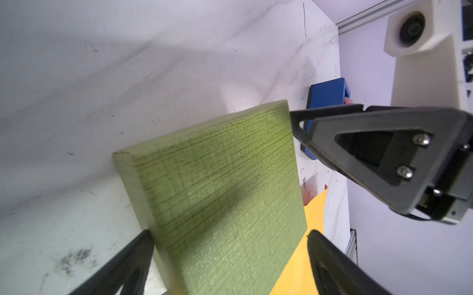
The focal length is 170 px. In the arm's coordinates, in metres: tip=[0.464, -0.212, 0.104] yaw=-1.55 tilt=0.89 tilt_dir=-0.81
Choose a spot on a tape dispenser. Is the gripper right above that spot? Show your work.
Tape dispenser: pixel (325, 94)
Spot straight below the gripper: (225, 235)
Gap right in the picture ≈ 0.306 m
Gap up in the picture ≈ 0.173 m
Picture right, in the arm's axes = (cos(yaw), sin(yaw)) = (cos(-1.55), sin(-1.55)) = (0.021, -1.000)
Picture up, in the arm's axes = (-sin(yaw), cos(yaw)) = (1.000, 0.021)
Move = gap right × picture right + gap up × picture up = 0.306 × (0.021, -1.000) + 0.173 × (1.000, 0.021) = (0.179, -0.302) m
New position = tip + move = (0.464, -0.212) + (0.179, -0.302) = (0.643, -0.514) m
Distance to move = √(0.179² + (-0.302)²) = 0.351 m
Lined up (within 0.02 m)? 0.351 ≥ 0.02, so no
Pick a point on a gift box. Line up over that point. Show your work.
Gift box: pixel (217, 191)
Spot straight below the gripper: (225, 235)
Gap right in the picture ≈ -0.008 m
Gap up in the picture ≈ 0.026 m
Picture right, in the arm's axes = (cos(yaw), sin(yaw)) = (cos(-1.55), sin(-1.55)) = (0.021, -1.000)
Picture up, in the arm's axes = (-sin(yaw), cos(yaw)) = (1.000, 0.021)
Move = gap right × picture right + gap up × picture up = -0.008 × (0.021, -1.000) + 0.026 × (1.000, 0.021) = (0.026, 0.009) m
New position = tip + move = (0.464, -0.212) + (0.026, 0.009) = (0.490, -0.203) m
Distance to move = √(0.026² + 0.009²) = 0.028 m
Lined up to begin with (within 0.02 m)? 0.028 ≥ 0.02, so no
